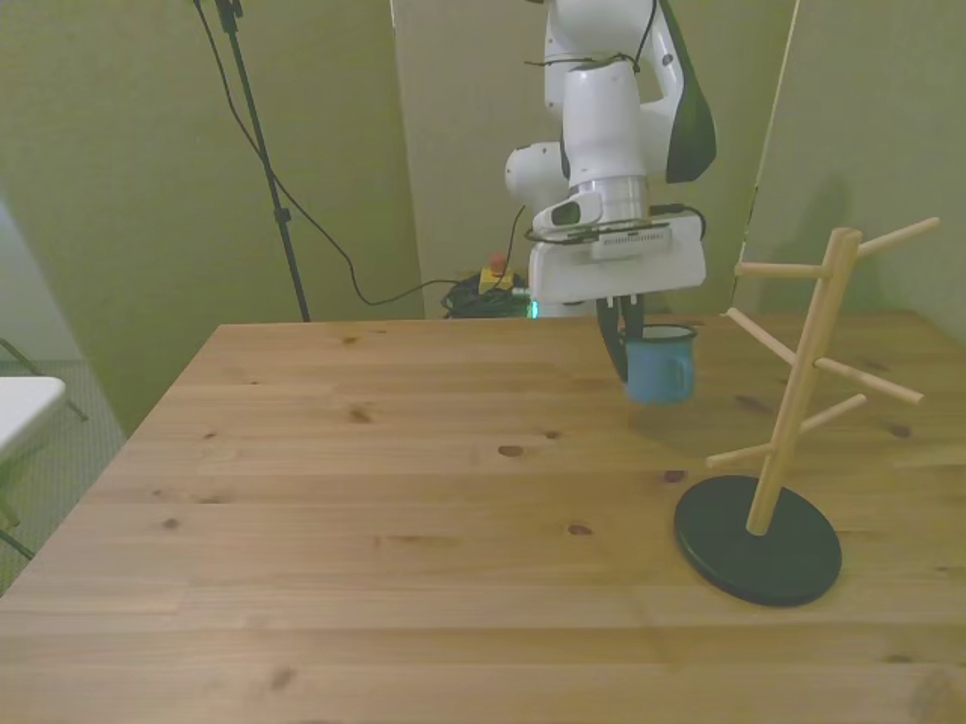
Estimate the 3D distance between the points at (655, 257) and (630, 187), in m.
0.085
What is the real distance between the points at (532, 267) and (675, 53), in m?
0.328
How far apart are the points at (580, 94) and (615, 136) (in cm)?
5.9
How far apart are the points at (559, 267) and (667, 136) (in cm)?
20.2
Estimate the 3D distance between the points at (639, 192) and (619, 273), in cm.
8.9
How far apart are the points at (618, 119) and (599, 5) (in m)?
0.234
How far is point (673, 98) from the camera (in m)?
0.702
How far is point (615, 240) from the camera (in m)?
0.648
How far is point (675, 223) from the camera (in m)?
0.664
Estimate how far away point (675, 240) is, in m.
0.668
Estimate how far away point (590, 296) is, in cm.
66.7
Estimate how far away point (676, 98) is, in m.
0.700
